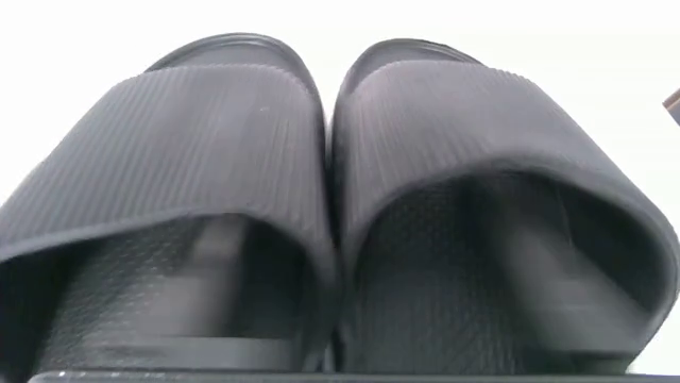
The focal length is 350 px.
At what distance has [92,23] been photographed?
7.77 inches

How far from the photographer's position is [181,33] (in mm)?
204

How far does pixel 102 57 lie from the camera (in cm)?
19.4

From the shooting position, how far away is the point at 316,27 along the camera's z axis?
0.700ft

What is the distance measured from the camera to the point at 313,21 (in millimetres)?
212

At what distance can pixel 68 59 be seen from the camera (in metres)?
0.192
